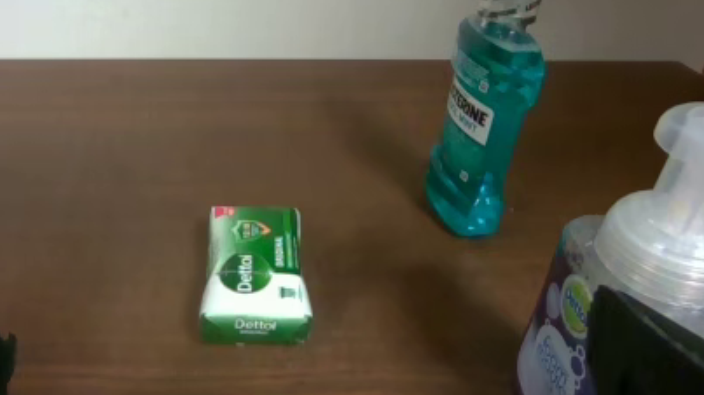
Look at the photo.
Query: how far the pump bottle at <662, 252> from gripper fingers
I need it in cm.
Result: The pump bottle at <662, 252> sits 16.6 cm from the gripper's fingertips.
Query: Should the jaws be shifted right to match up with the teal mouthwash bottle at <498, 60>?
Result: yes
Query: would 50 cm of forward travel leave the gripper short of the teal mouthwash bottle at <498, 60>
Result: no
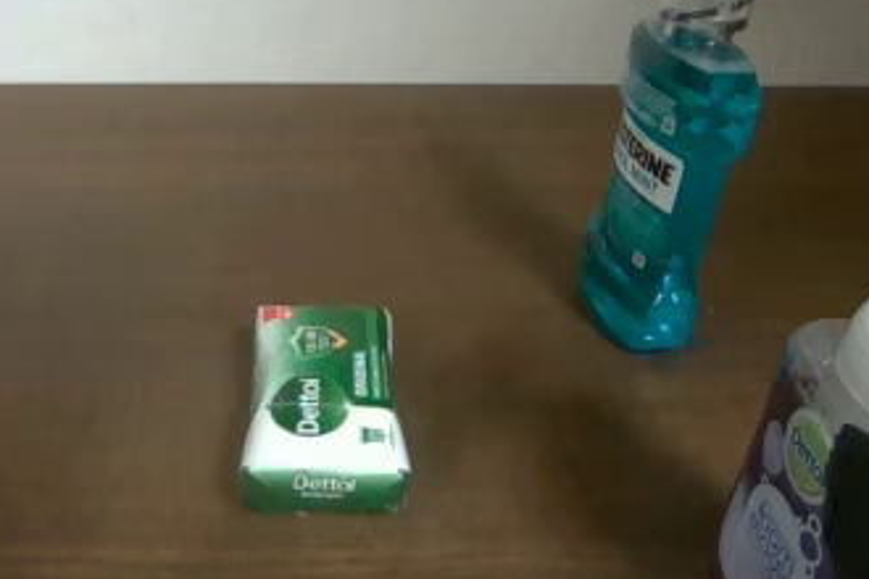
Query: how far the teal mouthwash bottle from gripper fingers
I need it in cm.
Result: The teal mouthwash bottle sits 27.7 cm from the gripper's fingertips.
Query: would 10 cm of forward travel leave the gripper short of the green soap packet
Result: yes
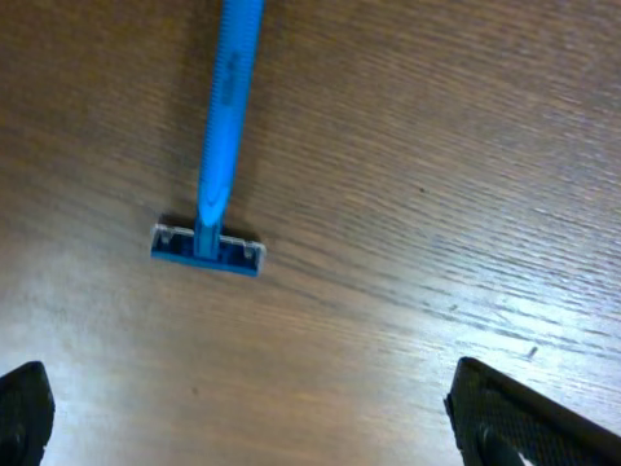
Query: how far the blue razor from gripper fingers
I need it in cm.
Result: The blue razor sits 6.3 cm from the gripper's fingertips.
